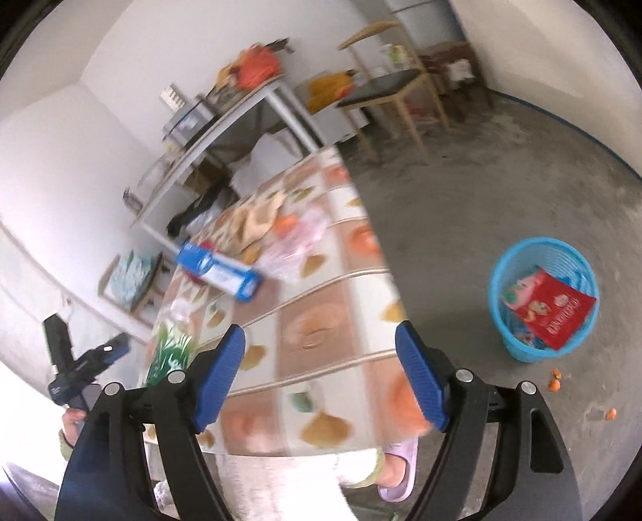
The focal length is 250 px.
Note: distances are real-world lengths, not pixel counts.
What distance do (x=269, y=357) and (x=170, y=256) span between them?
172.7 cm

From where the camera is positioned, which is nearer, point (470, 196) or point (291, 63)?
point (470, 196)

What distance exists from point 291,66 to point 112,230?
206.7cm

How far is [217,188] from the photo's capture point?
1.48m

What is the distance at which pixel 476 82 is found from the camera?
3.773ft

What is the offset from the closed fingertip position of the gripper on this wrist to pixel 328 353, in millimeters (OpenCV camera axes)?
(9, 46, 91)

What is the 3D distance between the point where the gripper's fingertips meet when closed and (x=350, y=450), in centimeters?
11.5

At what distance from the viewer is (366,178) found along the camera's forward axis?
4.229ft

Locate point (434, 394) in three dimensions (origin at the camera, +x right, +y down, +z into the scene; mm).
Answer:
(38, 43, 67)

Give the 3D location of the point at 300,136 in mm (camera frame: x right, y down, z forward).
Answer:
(-78, -570, 988)

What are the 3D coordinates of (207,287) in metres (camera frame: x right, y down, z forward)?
(-0.231, 0.048, 0.481)

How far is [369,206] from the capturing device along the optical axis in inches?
44.74

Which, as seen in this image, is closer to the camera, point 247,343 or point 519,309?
point 247,343

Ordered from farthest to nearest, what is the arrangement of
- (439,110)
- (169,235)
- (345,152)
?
1. (345,152)
2. (169,235)
3. (439,110)

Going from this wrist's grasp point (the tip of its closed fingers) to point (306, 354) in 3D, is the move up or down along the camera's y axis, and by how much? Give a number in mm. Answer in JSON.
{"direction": "down", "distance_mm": 52}

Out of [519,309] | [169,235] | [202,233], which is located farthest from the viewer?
[169,235]

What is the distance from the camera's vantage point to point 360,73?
1.56 m

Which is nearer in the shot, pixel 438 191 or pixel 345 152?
pixel 438 191

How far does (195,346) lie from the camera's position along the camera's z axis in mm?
374

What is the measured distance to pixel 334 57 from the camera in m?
1.60

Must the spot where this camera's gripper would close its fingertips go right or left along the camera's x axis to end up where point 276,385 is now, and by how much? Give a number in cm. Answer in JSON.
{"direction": "left", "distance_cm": 4.3}

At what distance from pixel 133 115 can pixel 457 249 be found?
10.130ft

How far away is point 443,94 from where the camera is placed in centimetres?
108.1

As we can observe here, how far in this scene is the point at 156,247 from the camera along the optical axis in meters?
1.81

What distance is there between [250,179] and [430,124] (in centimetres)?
120.9

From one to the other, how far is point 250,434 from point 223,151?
2165 mm

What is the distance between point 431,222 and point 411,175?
1.180 feet
